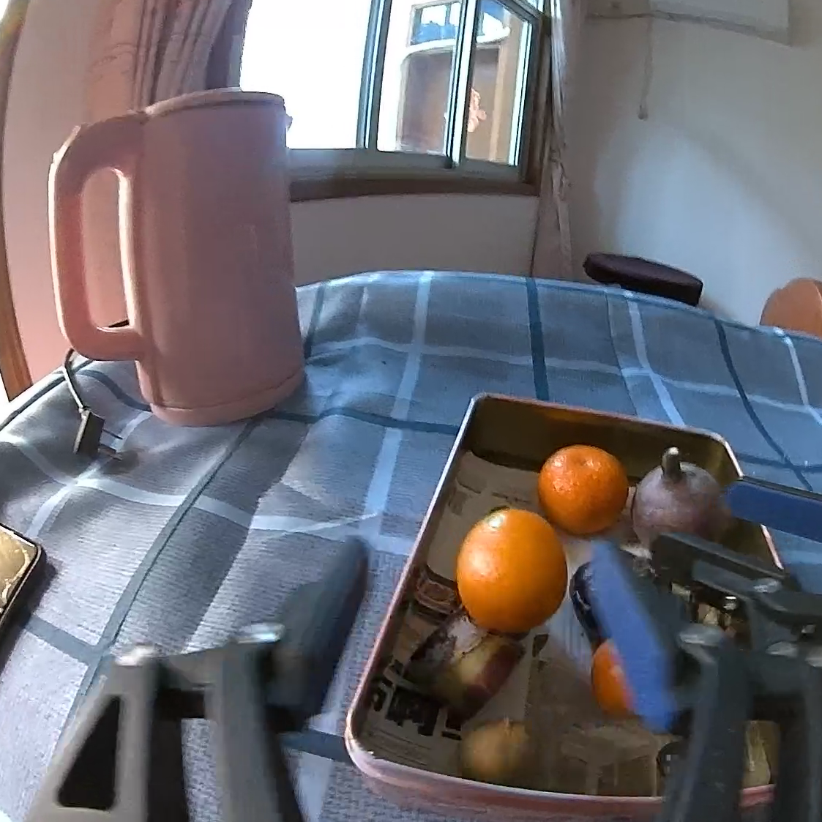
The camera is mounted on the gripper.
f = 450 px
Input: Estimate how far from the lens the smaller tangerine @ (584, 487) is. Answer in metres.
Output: Roughly 0.210 metres.
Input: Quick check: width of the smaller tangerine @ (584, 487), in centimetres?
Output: About 4.6 centimetres across.
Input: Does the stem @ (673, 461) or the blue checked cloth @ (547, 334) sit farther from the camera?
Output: Probably the blue checked cloth.
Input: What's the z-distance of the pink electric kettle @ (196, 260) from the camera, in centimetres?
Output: The pink electric kettle @ (196, 260) sits about 23.1 centimetres away.
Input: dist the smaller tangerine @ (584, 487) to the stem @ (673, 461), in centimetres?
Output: Roughly 4.4 centimetres in a straight line.
